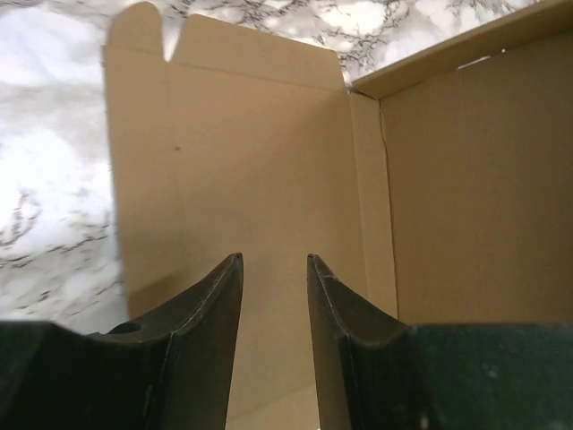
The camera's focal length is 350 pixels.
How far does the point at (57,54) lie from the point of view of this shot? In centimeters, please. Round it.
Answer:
15 centimeters
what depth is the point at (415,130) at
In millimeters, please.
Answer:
242 millimeters
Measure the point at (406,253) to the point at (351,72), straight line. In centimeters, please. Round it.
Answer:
14 centimeters
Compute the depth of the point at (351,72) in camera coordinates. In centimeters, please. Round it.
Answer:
26 centimeters
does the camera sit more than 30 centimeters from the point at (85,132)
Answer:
no
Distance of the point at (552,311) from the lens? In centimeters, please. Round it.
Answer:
19 centimeters
